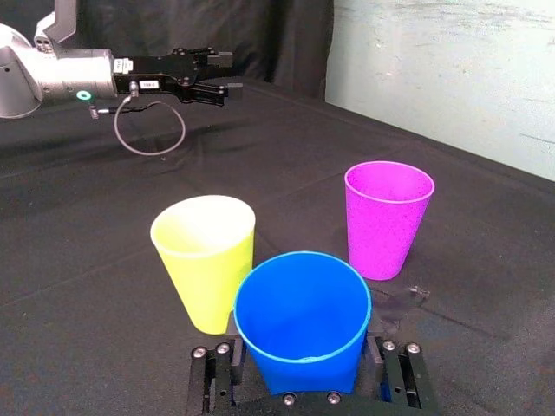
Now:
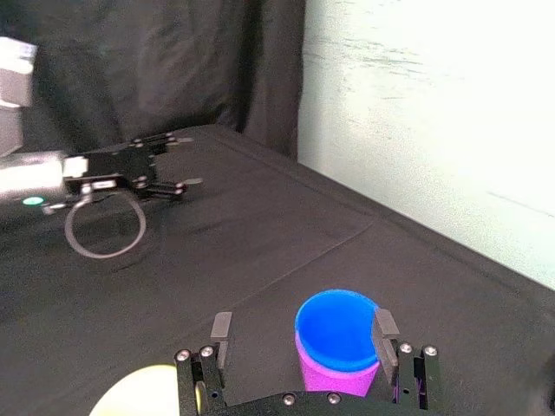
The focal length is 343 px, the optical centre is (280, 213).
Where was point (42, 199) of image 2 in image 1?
[92, 96]
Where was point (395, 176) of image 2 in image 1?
[423, 127]
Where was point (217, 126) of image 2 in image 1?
[245, 77]
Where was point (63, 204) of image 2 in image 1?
[108, 110]
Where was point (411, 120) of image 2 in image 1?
[442, 66]
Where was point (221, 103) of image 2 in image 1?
[251, 52]
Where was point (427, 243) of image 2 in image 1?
[459, 160]
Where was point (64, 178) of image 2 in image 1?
[114, 74]
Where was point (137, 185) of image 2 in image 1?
[181, 84]
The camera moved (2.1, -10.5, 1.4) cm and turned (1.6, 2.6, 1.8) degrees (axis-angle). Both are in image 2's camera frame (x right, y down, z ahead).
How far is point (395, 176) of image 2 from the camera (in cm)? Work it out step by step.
Same point in image 1: (423, 127)
Lens distortion: small
Corrected for the turn = (423, 127) rotated by (-1.6, -2.6, -1.8) degrees = (402, 134)
Parallax in y = 134 − 176 = -42 px
Pixels from centre = 134 − 213 = -79 px
Depth = (focal length × move down − pixels from centre × move ahead) / parallax = (343 × (-10.5) − (-79) × 1.4) / (-42) = (-3601.5 − (-110.6)) / (-42) = -3490.9 / (-42) = 83.1 cm
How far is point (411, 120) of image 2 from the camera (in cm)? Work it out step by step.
Same point in image 1: (442, 66)
Lens distortion: small
Corrected for the turn = (442, 66) rotated by (-1.6, -2.6, -1.8) degrees = (417, 75)
Parallax in y = 75 − 120 = -45 px
Pixels from centre = 75 − 213 = -138 px
Depth = (focal length × move down − pixels from centre × move ahead) / parallax = (343 × (-10.5) − (-138) × 1.4) / (-45) = (-3601.5 − (-193.2)) / (-45) = -3408.3 / (-45) = 75.7 cm
